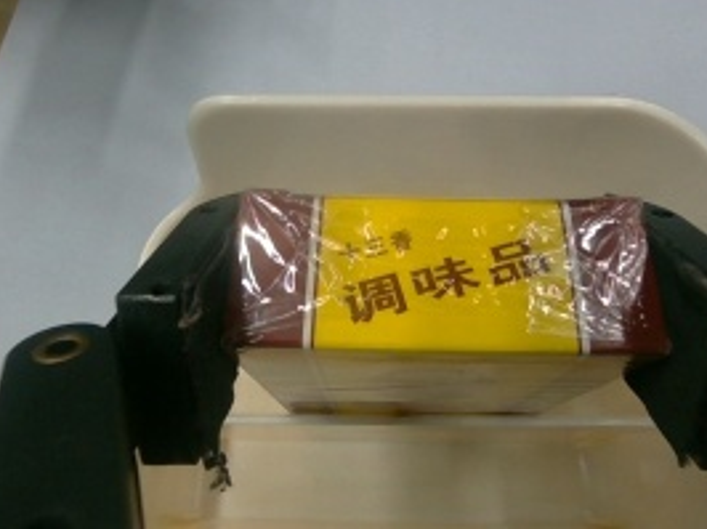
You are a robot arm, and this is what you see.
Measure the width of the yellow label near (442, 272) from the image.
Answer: 1.7 cm
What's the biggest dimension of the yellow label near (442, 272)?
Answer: 3.0 cm
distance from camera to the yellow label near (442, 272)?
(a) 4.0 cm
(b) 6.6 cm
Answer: b
